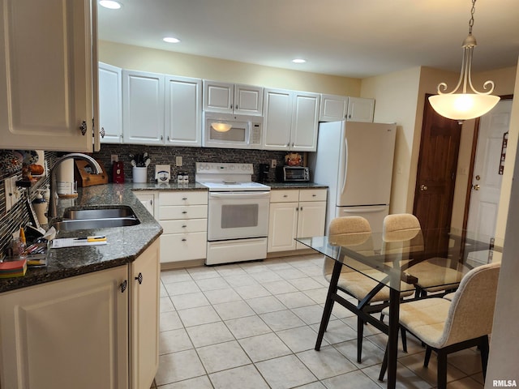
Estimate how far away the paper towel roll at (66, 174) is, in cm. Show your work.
Endpoints: (65, 159), (65, 194)
Real span ≈ 26.3 cm
Apparent span = 194 − 159 = 35 px
Focal length ≈ 350 px
Distance from the camera = focal length × real span / apparent span = 350 × 26.3 / 35 = 263.0 cm
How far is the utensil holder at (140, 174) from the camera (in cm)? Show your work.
Endpoints: (139, 166), (139, 183)
Real span ≈ 18.7 cm
Apparent span = 183 − 166 = 17 px
Distance from the camera = focal length × real span / apparent span = 350 × 18.7 / 17 = 385.0 cm
